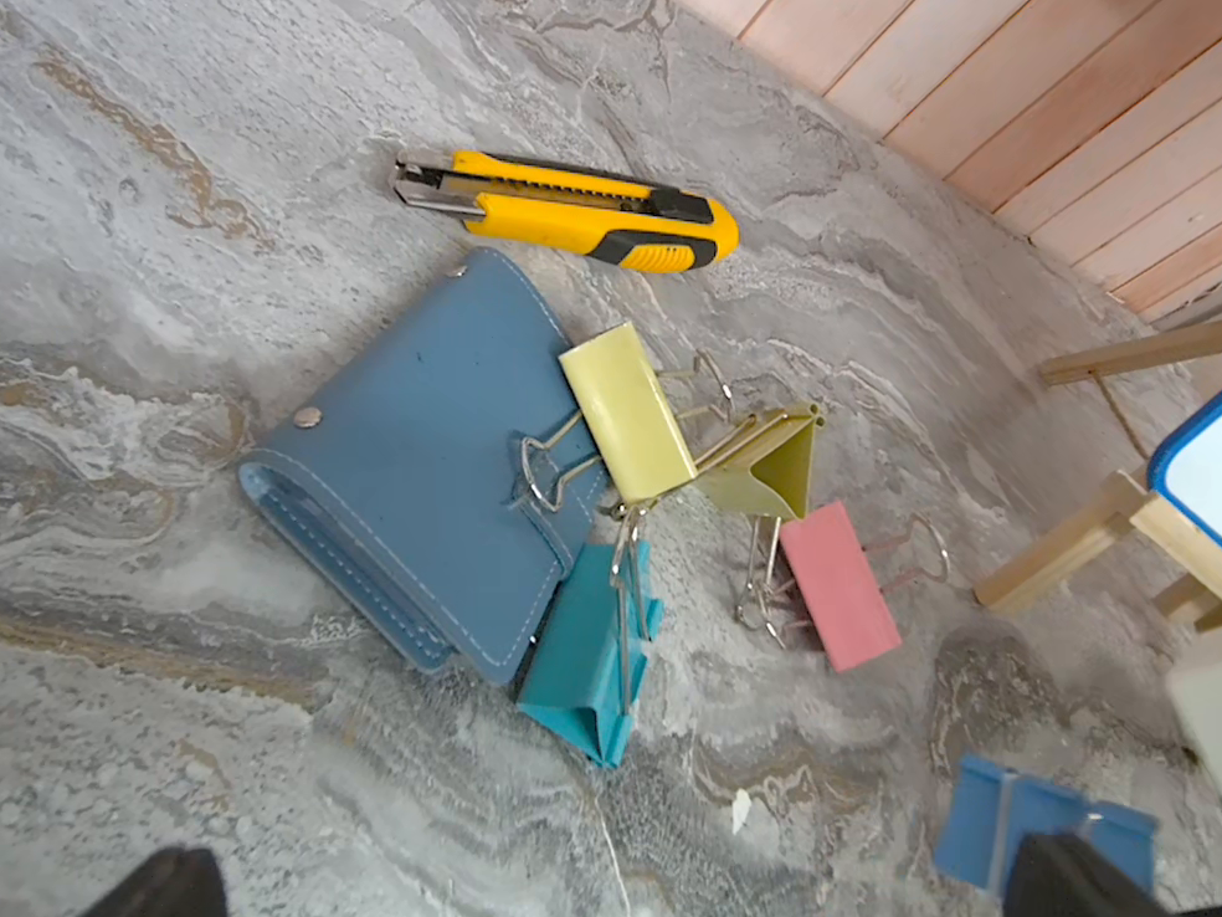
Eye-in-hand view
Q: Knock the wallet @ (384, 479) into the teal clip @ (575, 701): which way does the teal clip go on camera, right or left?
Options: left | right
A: right
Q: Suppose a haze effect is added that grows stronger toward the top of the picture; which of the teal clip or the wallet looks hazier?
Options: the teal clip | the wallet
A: the wallet
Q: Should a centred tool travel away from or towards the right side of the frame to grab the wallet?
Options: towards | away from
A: away from
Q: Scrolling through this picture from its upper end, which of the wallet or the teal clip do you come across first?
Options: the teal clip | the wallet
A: the wallet
